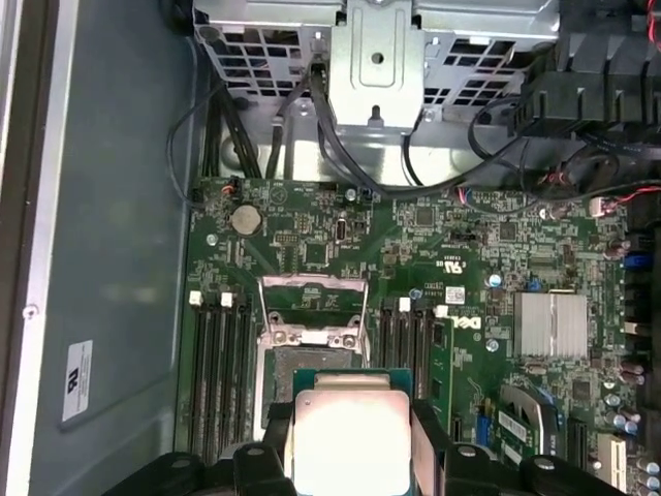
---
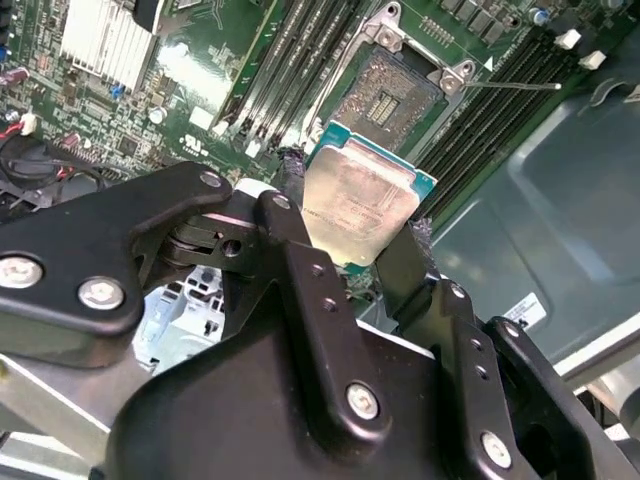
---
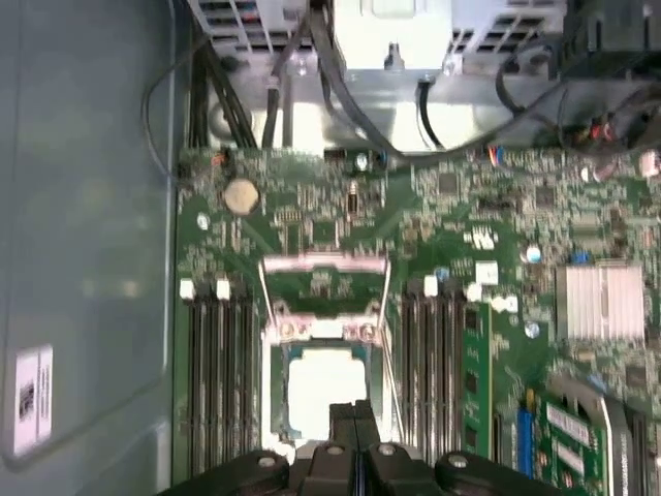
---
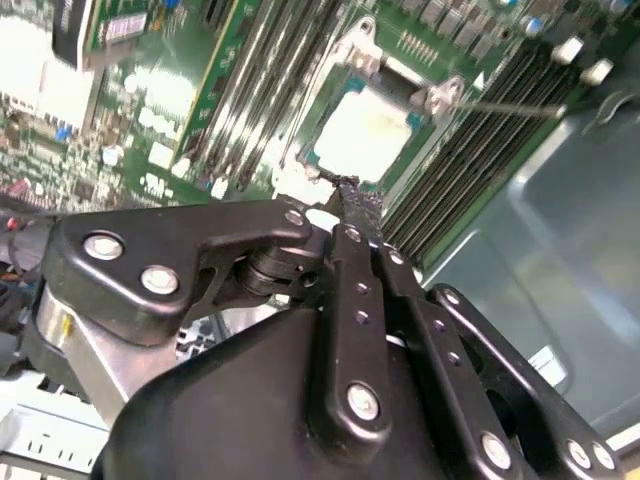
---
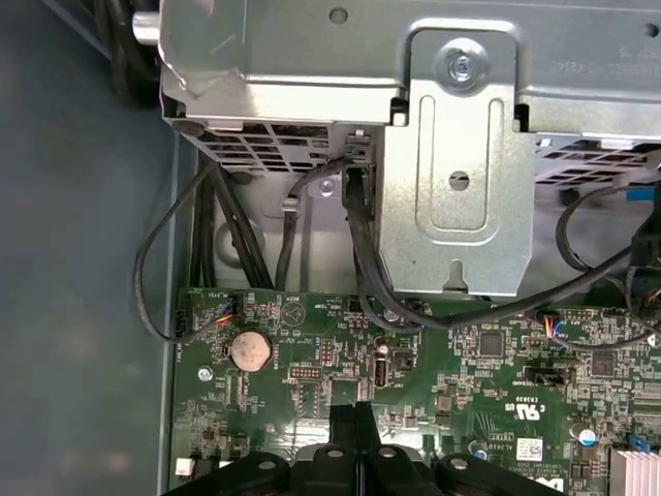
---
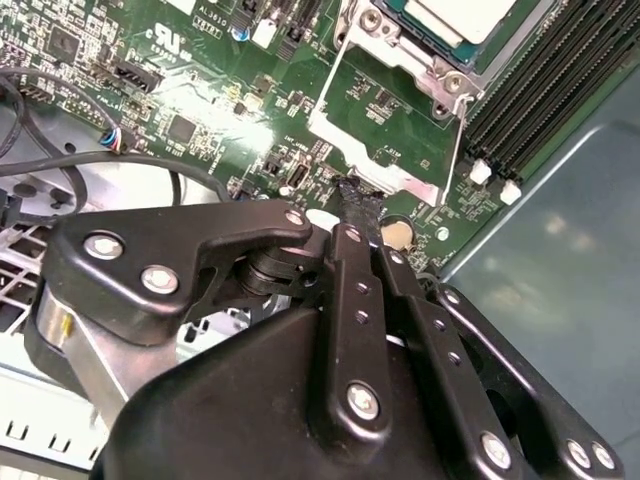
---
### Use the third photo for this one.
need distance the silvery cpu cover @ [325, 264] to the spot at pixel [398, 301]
Roughly 4.8 centimeters.

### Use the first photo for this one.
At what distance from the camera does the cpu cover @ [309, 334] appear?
The cpu cover @ [309, 334] sits about 27.1 centimeters away.

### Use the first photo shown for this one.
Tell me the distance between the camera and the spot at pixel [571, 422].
It's 27.0 centimeters away.

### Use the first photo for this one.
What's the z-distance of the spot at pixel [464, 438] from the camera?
27.3 centimeters from the camera.

